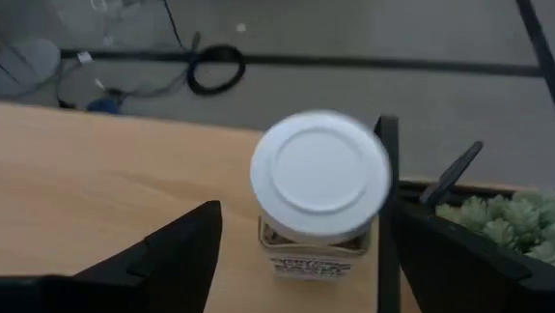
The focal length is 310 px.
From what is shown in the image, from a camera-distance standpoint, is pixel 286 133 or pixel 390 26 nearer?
pixel 286 133

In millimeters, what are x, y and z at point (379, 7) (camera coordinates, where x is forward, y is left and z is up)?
(1750, -572, 834)

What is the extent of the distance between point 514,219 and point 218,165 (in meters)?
0.215

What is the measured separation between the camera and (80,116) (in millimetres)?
252

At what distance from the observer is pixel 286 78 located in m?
1.518

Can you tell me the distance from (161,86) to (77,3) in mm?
937

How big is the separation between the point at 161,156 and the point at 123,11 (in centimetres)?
198.5

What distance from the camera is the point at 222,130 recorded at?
0.241m

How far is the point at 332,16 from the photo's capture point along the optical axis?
5.633 ft

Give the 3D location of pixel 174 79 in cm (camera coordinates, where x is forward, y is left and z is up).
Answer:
(154.9, 51.3, 38.1)

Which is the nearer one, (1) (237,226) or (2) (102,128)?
(1) (237,226)

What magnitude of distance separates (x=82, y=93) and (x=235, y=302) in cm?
170.8

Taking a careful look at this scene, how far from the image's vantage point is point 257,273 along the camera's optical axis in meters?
0.190

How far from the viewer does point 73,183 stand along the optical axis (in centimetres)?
22.4

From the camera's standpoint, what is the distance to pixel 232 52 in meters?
1.615

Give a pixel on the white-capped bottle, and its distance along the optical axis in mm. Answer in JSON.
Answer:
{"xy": [319, 192], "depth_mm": 101}

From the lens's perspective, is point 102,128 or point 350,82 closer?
point 102,128

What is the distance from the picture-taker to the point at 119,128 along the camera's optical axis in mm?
245
